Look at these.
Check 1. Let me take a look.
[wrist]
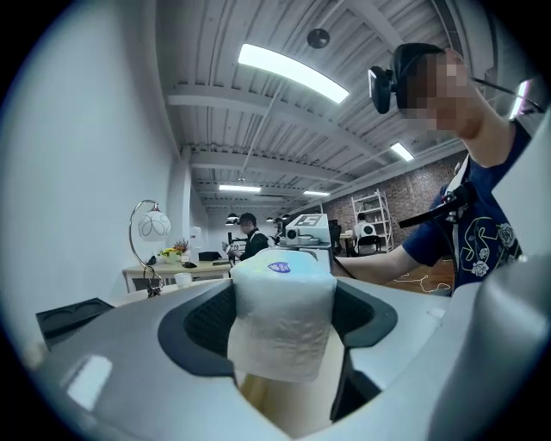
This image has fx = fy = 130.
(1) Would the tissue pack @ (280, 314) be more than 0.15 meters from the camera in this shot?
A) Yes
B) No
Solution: B)
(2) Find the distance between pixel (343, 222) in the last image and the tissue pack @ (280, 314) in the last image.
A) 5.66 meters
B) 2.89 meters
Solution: A)
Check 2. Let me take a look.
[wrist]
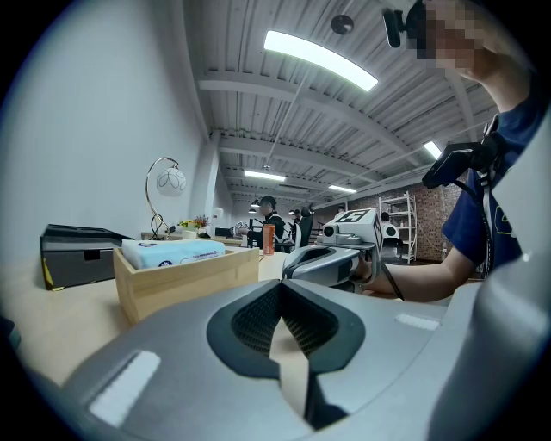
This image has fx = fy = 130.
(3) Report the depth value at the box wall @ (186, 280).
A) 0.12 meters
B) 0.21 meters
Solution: A)
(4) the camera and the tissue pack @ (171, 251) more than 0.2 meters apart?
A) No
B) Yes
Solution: A)
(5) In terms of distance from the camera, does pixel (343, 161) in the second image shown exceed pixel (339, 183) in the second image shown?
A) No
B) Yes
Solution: A)
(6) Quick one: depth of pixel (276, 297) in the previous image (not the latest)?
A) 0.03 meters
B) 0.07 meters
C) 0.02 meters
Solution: B)
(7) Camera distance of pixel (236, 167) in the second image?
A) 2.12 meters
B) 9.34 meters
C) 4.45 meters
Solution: C)
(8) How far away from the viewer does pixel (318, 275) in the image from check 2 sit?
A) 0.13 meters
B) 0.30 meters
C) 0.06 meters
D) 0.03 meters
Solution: A)
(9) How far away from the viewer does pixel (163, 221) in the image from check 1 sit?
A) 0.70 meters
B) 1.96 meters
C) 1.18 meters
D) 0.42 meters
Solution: D)
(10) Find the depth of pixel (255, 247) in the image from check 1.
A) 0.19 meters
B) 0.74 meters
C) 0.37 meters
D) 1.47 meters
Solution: D)
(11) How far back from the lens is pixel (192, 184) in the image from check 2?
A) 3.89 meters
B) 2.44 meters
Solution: B)
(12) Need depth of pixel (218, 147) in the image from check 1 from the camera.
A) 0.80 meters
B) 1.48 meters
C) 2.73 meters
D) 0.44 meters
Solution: C)
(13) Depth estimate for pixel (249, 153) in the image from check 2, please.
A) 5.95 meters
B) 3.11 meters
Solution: B)
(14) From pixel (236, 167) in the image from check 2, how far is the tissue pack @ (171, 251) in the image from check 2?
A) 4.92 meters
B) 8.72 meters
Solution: A)
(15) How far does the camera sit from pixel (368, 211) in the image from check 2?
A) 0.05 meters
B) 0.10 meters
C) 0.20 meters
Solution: C)
